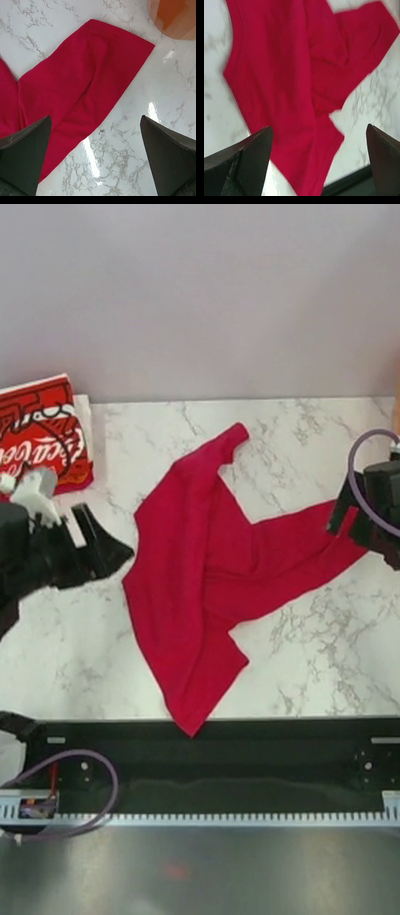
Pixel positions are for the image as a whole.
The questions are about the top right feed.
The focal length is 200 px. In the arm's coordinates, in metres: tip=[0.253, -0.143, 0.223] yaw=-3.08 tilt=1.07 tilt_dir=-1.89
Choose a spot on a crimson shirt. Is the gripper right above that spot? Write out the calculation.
Crimson shirt: at (287, 70)
Going straight down, the gripper lands at: (249, 125)
Offset right in the image ≈ 0.064 m
Offset up in the image ≈ 0.098 m
Image right, in the arm's axes = (cos(yaw), sin(yaw)) = (cos(-3.08), sin(-3.08)) = (-0.998, -0.062)
Image up, in the arm's axes = (-sin(yaw), cos(yaw)) = (0.062, -0.998)
Move = offset right * image right + offset up * image up = 0.064 * (-0.998, -0.062) + 0.098 * (0.062, -0.998) = (-0.058, -0.102) m
Goal = tip + move = (0.253, -0.143) + (-0.058, -0.102) = (0.195, -0.245) m
Distance to move = sqrt((-0.058)^2 + (-0.102)^2) = 0.117 m
Lined up (within 0.02 m)? 0.117 >= 0.02, so no
